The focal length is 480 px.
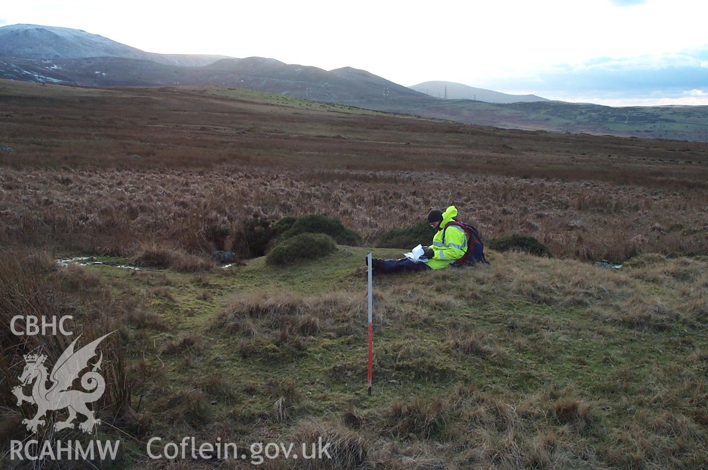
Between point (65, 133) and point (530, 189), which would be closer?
point (530, 189)

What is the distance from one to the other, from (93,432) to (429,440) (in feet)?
8.70

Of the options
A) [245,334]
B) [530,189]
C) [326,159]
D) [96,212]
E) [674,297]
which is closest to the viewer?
[245,334]

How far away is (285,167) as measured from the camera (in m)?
28.9

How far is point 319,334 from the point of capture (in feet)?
19.6

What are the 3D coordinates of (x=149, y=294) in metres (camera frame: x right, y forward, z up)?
(-2.85, 6.76, -0.83)

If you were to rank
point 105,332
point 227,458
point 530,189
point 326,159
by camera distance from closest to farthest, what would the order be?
1. point 227,458
2. point 105,332
3. point 530,189
4. point 326,159

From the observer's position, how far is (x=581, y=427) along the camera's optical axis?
13.8ft

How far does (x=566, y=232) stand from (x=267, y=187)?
40.7 ft

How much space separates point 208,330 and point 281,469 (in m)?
2.68

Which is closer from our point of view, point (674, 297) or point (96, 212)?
point (674, 297)

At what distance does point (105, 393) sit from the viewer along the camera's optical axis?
3.96 metres

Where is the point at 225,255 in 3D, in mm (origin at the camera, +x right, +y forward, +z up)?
(-2725, 10297, -441)

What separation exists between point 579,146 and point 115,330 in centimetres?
6026

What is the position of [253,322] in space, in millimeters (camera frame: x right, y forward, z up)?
(-1259, 6051, -1094)

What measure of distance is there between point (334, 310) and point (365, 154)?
33563mm

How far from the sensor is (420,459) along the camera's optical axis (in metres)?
3.74

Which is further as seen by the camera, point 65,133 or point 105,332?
point 65,133

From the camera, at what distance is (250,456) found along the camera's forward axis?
3.80 meters

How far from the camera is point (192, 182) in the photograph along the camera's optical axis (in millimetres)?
21062

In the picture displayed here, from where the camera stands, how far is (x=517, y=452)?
12.6ft

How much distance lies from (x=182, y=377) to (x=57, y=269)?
3453 mm

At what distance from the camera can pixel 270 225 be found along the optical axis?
1232 cm
